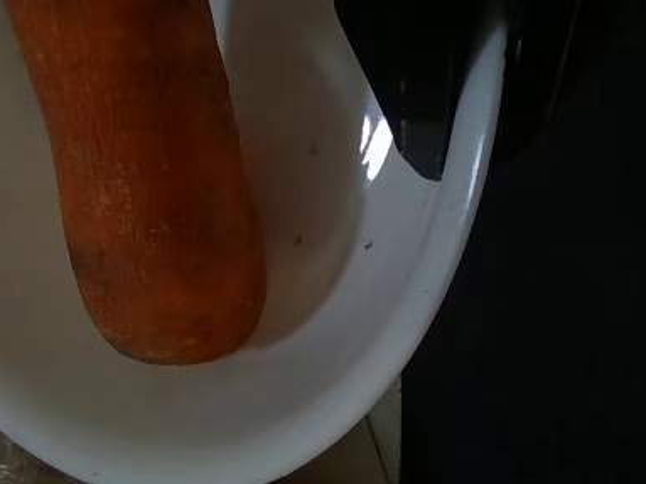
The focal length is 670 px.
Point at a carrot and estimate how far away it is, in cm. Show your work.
Location: (130, 107)
Opposite edges: (42, 111), (223, 63)
Apparent size = sqrt((223 - 42)**2 + (111 - 63)**2) = 187 px
Real size ~ 2.9 cm
Depth = focal length * real size / apparent size = 670 * 2.9 / 187 = 10.4 cm
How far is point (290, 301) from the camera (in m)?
0.127
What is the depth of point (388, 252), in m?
0.113
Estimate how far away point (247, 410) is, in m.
0.113
